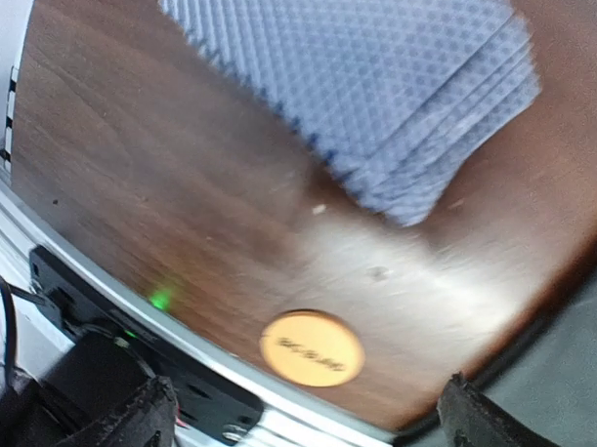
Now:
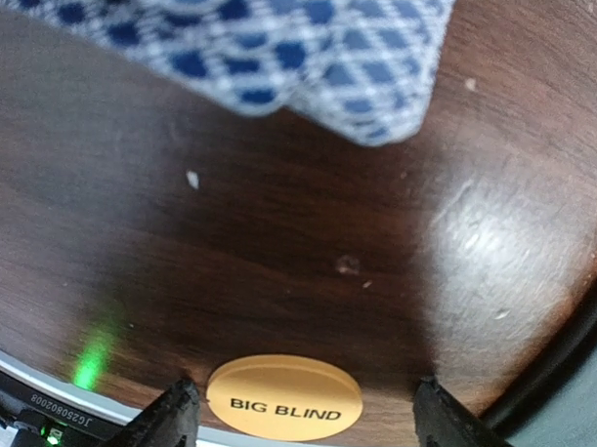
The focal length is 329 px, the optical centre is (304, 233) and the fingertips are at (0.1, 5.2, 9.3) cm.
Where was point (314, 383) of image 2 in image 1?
[337, 338]
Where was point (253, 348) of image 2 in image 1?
[310, 306]
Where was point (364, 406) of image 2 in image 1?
[362, 368]
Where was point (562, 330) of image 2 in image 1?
[496, 353]
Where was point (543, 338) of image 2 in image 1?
[483, 354]
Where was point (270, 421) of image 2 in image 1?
[296, 361]
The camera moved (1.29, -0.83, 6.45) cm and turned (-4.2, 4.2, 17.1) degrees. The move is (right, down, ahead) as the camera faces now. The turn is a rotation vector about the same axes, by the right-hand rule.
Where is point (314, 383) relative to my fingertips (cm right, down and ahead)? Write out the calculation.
Same point in image 1: (337, 338)
Lens distortion: small
With the camera's turn undone = (337, 338) rotated by (4.2, -4.2, -17.1) degrees = (338, 301)
Parallax in y = 301 - 383 = -82 px
Pixels from centre = 301 - 233 = 68 px
Depth = (focal length × move down - pixels from centre × move ahead) / parallax = (329 × (-0.83) - 68 × 6.45) / (-82) = (-273.07 - 438.6) / (-82) = -711.67 / (-82) = 8.7 cm
Right of the camera ≈ 0.3 cm
Down from the camera ≈ 4.3 cm
From the fingertips = (right, down, depth) - fingertips = (0.3, 4.3, 8.7) - (0.1, 5.2, 9.3) = (0.2, -0.9, -0.6) cm
Would the fingertips close on that exact spot? maybe
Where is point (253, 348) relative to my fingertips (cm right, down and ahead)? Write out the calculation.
Same point in image 1: (310, 306)
Lens distortion: small
With the camera's turn undone = (310, 306) rotated by (4.2, -4.2, -17.1) degrees = (304, 280)
Parallax in y = 280 - 348 = -68 px
Pixels from centre = 280 - 233 = 47 px
Depth = (focal length × move down - pixels from centre × move ahead) / parallax = (329 × (-0.83) - 47 × 6.45) / (-68) = (-273.07 - 303.15) / (-68) = -576.22 / (-68) = 8.5 cm
Right of the camera ≈ -1.4 cm
Down from the camera ≈ 3.1 cm
From the fingertips = (right, down, depth) - fingertips = (-1.4, 3.1, 8.5) - (0.1, 5.2, 9.3) = (-1.5, -2.1, -0.8) cm
Would the fingertips close on that exact spot? no
